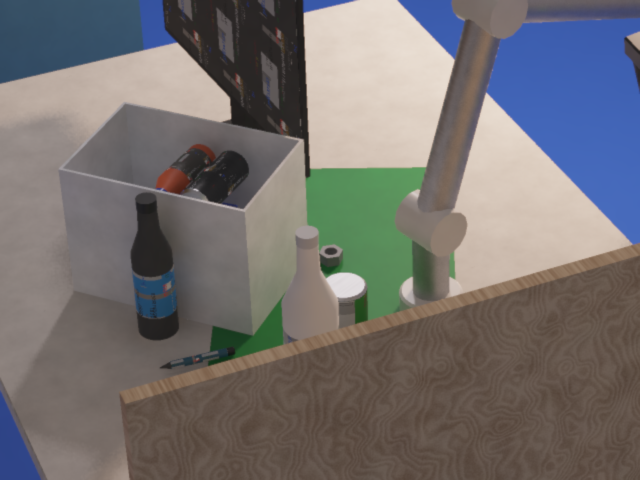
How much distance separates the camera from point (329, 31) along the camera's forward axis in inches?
142.34

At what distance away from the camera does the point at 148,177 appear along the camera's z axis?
3.07m

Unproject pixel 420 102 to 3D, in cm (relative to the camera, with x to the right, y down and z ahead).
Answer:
(17.3, -23.7, 340.4)

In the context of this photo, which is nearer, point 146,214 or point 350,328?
point 350,328

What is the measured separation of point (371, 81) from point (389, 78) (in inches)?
1.30

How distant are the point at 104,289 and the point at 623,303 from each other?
41.21 inches

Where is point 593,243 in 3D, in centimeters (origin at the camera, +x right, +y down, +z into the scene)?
(42.2, 0.5, 305.0)

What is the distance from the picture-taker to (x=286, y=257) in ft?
9.66

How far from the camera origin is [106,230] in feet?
9.49

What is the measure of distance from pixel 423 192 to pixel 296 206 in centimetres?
22.7

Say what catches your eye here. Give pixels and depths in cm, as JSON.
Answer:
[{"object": "marker", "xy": [199, 358], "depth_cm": 283.3}, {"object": "bottle", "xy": [153, 274], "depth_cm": 281.8}]

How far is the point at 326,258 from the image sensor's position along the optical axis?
301.3 cm

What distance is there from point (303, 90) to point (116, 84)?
0.66 metres

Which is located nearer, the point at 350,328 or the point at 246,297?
the point at 350,328

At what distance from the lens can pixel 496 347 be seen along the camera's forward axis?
210.4cm

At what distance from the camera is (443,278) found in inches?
112.95

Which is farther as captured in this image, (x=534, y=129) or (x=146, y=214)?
(x=534, y=129)

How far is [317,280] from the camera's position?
102.50 inches
